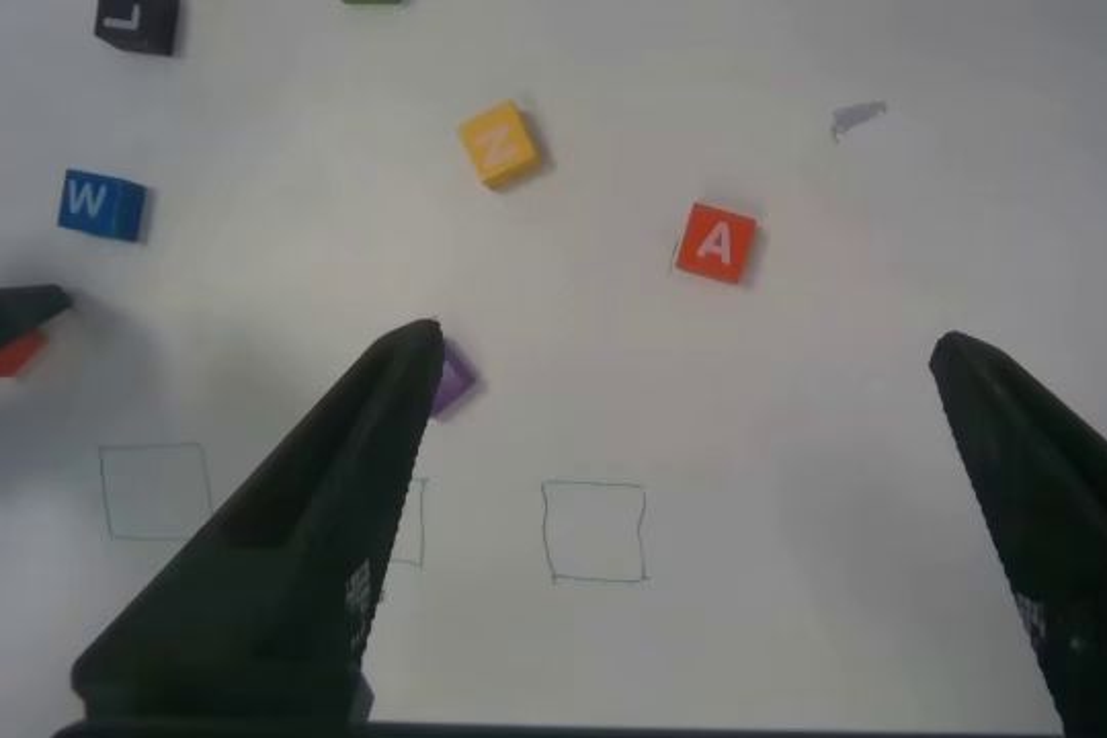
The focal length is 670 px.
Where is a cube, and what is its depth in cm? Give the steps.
Position in the image: (718, 232)
Opposite edges: (683, 234), (750, 254)
Apparent size = sqrt((750 - 683)^2 + (254 - 234)^2) = 70 px
Actual size: about 3.2 cm
Distance = focal length * actual size / apparent size = 670 * 3.2 / 70 = 30.6 cm
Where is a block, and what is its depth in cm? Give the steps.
Position in the image: (497, 134)
Opposite edges: (483, 113), (515, 177)
Apparent size = sqrt((515 - 483)^2 + (177 - 113)^2) = 72 px
Actual size: about 3.3 cm
Distance = focal length * actual size / apparent size = 670 * 3.3 / 72 = 30.7 cm
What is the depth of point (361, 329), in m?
0.332
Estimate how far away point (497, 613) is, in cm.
32.9
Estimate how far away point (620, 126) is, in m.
0.322
